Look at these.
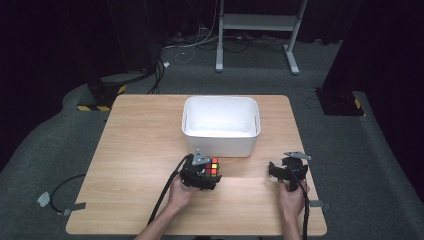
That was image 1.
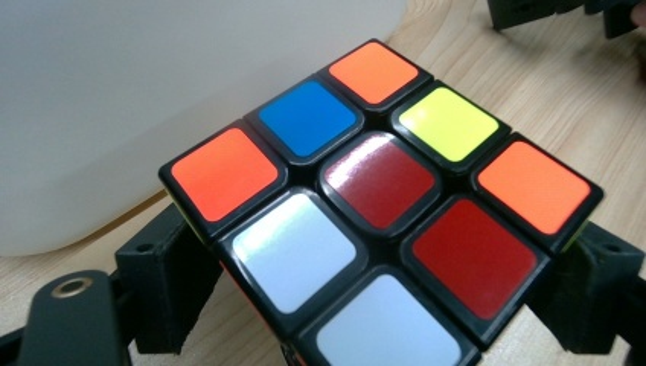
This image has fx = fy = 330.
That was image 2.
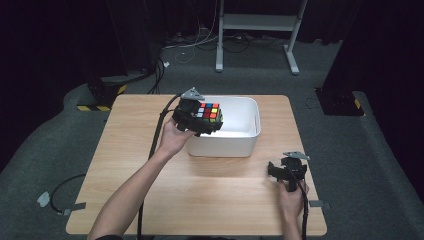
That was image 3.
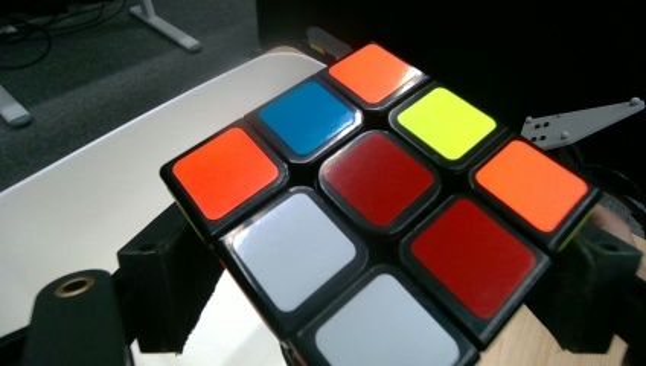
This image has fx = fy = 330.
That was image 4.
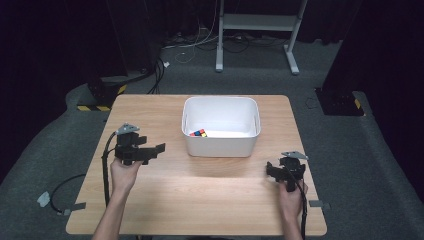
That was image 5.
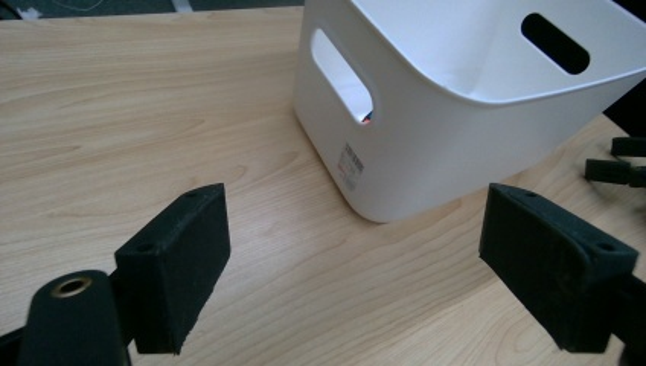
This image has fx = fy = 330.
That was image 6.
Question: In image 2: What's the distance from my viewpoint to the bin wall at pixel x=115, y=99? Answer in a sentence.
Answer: The bin wall at pixel x=115, y=99 sits about 9.4 cm away.

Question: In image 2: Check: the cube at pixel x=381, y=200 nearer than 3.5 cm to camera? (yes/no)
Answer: no

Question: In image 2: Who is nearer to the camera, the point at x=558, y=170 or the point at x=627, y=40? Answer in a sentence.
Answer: The point at x=558, y=170 sits closer.

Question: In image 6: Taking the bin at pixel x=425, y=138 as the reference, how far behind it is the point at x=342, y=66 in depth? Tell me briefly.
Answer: 15.0 cm behind.

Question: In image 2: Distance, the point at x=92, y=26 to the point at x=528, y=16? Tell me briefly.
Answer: ~24.4 cm

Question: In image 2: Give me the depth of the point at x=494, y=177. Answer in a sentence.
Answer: The point at x=494, y=177 sits about 5.2 cm away.

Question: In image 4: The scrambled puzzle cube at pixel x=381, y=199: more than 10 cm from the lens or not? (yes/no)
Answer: no

